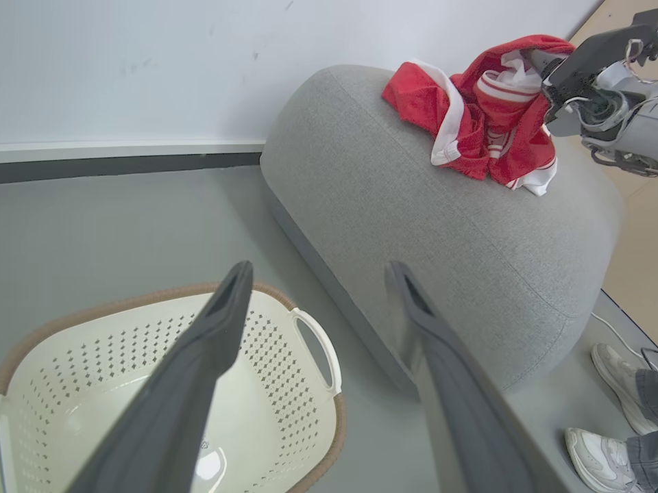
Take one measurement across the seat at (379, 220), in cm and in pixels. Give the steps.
Real size ≈ 52.7 cm
Edge pixels: (263, 173), (593, 307)
Apparent size = √((593 - 263)² + (307 - 173)²) = 356 px
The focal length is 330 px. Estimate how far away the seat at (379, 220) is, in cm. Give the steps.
Depth = focal length · real size / apparent size = 330 · 52.7 / 356 = 48.9 cm
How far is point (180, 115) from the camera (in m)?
0.571
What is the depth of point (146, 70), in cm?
47.9
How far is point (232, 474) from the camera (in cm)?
40.7
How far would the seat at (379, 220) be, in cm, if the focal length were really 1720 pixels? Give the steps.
Depth = focal length · real size / apparent size = 1720 · 52.7 / 356 = 254.6 cm
